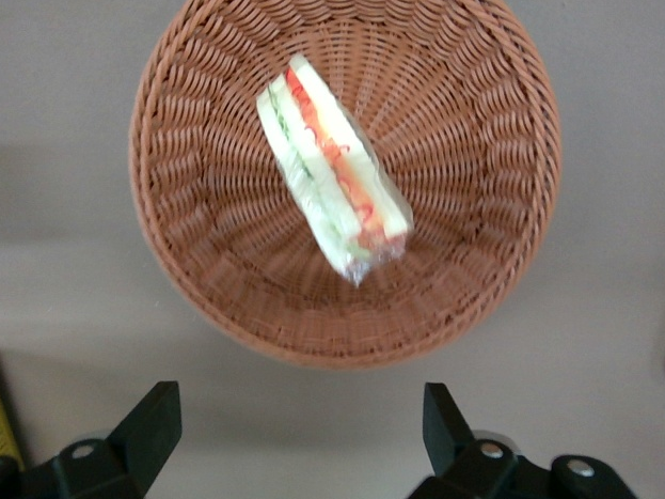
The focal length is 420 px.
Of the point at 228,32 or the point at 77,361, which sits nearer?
the point at 228,32

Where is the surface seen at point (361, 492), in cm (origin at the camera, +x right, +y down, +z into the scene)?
(3.2, 26.7, 45.0)

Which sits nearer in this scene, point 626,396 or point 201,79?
point 201,79

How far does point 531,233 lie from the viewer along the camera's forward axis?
0.29m

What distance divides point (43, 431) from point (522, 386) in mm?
497

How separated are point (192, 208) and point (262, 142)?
7.6 centimetres

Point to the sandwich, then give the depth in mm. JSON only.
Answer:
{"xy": [333, 175], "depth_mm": 233}

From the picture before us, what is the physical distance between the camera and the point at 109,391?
417 millimetres

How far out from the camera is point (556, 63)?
0.994 ft

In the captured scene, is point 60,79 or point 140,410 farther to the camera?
point 60,79

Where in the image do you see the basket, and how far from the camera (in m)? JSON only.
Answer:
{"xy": [206, 261], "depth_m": 0.331}

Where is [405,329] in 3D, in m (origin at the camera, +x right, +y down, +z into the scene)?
(0.059, 0.065, 0.334)

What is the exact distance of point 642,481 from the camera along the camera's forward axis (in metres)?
0.43

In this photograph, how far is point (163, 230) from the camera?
1.004 feet

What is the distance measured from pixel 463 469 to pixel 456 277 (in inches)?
9.74

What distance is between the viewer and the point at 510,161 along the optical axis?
294 millimetres

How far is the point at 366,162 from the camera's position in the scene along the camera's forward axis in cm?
23.0

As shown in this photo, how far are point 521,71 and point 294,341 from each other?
24.9cm

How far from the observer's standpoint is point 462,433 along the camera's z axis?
0.11 meters
